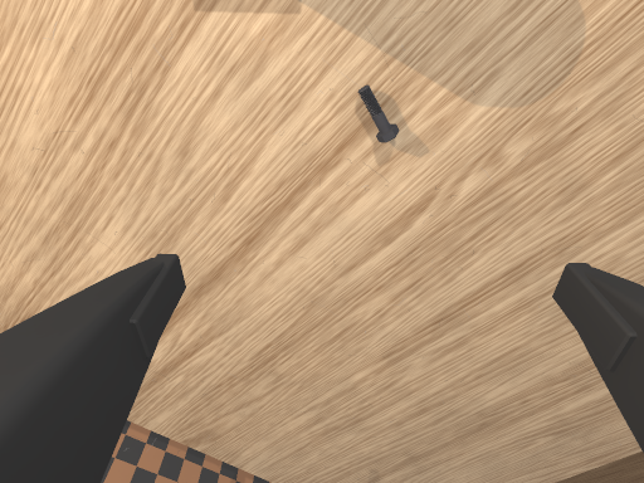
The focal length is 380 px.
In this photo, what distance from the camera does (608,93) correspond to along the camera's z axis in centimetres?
23.0

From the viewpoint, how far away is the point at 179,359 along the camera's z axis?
1.226ft

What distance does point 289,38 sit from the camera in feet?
0.710

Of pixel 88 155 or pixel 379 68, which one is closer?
pixel 379 68

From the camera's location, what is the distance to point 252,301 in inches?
12.97

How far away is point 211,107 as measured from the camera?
9.39 inches

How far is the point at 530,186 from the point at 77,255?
34.9 cm

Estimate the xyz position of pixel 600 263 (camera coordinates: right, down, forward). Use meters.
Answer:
(0.221, 0.017, 0.301)

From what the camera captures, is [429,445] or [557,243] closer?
[557,243]

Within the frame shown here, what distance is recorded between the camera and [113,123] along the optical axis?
245 mm

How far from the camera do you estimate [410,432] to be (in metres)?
0.439

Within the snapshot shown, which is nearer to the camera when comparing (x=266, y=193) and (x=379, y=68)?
(x=379, y=68)

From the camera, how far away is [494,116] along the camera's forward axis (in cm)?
23.9

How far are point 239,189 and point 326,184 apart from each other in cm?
6.2

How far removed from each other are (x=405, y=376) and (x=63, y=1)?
393mm

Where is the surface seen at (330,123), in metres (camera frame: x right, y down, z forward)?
(0.005, -0.075, 0.243)

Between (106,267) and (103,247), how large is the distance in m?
0.021
